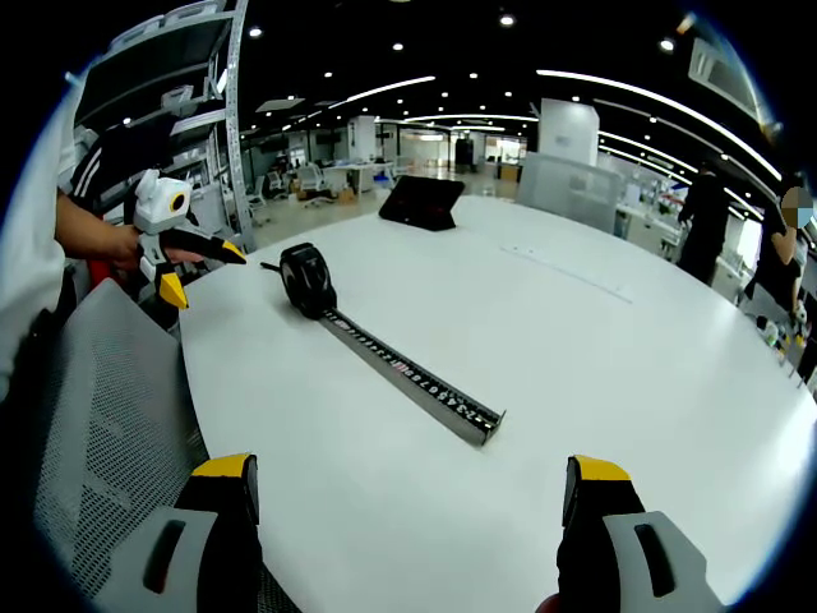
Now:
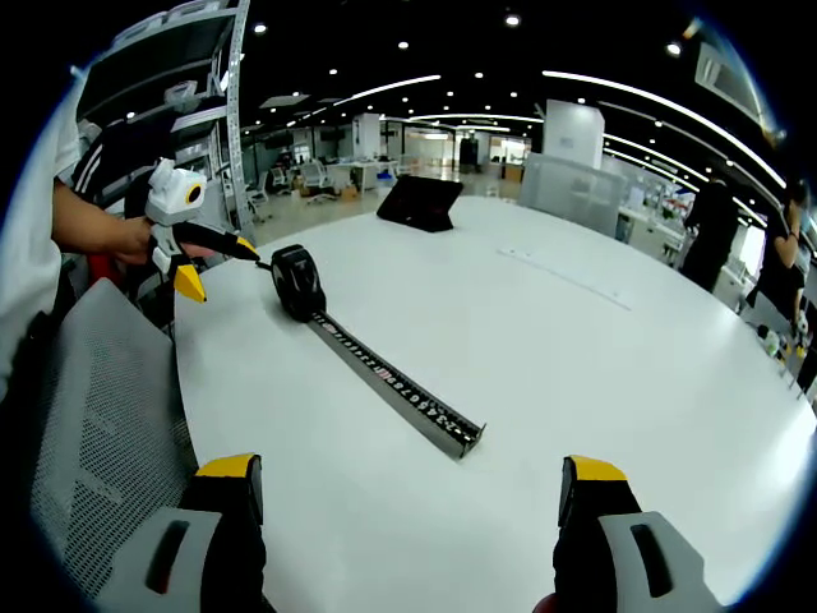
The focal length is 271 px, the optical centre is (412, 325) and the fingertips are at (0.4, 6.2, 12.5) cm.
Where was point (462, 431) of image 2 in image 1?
[482, 419]
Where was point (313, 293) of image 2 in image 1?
[324, 290]
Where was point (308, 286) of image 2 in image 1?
[319, 284]
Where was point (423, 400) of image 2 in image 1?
[442, 391]
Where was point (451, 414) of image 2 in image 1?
[470, 403]
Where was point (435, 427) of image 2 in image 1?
[456, 416]
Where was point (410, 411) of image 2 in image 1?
[430, 402]
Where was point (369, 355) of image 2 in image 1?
[384, 349]
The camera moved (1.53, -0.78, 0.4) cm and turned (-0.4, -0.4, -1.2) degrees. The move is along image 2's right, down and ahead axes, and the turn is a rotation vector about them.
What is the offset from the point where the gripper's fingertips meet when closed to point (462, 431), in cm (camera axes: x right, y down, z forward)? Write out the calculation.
In image 1: (482, 419)
Lens distortion: too large to triangulate
Depth by eye ~ 18.8 cm
Right of the camera ~ 3.7 cm
Down from the camera ~ 7.8 cm
From the fingertips = (right, down, depth) - fingertips = (3.7, 7.8, 18.8) - (0.4, 6.2, 12.5) = (3.3, 1.6, 6.3) cm
Between the fingers? no
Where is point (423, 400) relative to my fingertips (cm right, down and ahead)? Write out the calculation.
In image 1: (442, 391)
Lens distortion: small
Without the rotation = (442, 391) rotated by (0.4, 0.4, 1.2) degrees = (442, 390)
Parallax in x = 442 - 423 = 19 px
Pixels from centre = 442 - 412 = 30 px
Depth = (focal length * move right - pixels from centre * move ahead) / parallax = (271 * 1.53 - 30 * 0.4) / 19 = (414.63 - 12) / 19 = 402.63 / 19 = 21.2 cm
Right of the camera = (x - centre x) * depth / focal length = (423 - 412) * 21.2 / 271 = 0.9 cm
Down from the camera = (y - centre y) * depth / focal length = (400 - 325) * 21.2 / 271 = 5.9 cm
From the fingertips = (right, down, depth) - fingertips = (0.9, 5.9, 21.2) - (0.4, 6.2, 12.5) = (0.5, -0.3, 8.7) cm
Between the fingers? no
